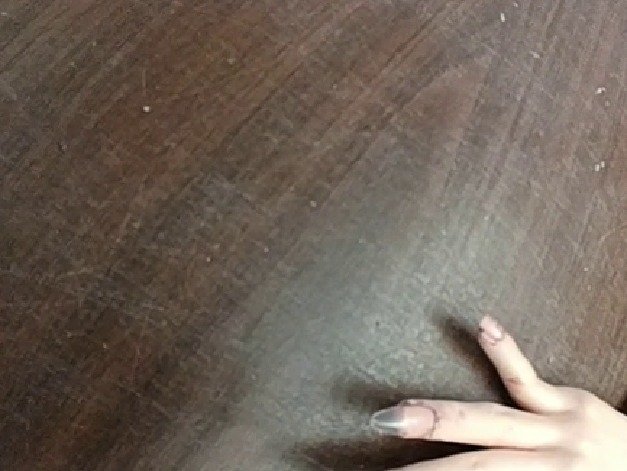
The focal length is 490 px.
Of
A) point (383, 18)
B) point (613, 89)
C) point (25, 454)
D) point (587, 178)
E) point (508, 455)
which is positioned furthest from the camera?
point (613, 89)

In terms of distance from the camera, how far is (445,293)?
0.175 metres

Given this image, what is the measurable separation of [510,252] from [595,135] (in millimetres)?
97

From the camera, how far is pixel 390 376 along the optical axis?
162mm

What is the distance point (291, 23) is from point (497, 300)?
132mm

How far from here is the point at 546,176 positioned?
20.5 centimetres

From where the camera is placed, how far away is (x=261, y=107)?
0.158 meters

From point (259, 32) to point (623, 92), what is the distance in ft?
0.718

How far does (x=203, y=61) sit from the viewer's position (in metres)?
0.153

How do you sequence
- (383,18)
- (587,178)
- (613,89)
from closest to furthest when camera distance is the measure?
(383,18) → (587,178) → (613,89)

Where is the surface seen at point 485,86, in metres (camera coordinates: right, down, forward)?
(0.073, -0.066, 0.197)

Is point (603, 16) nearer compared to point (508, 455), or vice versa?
point (508, 455)

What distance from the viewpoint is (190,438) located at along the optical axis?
135 mm

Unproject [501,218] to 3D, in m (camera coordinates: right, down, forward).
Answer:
(0.077, -0.008, 0.190)

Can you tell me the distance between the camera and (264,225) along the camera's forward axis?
0.153 m

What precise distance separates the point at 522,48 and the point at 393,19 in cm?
7.3

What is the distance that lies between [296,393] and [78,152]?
0.101 meters

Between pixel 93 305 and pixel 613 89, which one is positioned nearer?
pixel 93 305

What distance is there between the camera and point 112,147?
139 millimetres

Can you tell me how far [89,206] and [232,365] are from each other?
2.53 inches

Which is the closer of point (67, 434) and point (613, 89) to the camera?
point (67, 434)

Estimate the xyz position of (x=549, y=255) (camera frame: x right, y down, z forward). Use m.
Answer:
(0.104, 0.008, 0.199)

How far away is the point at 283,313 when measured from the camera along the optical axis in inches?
5.98
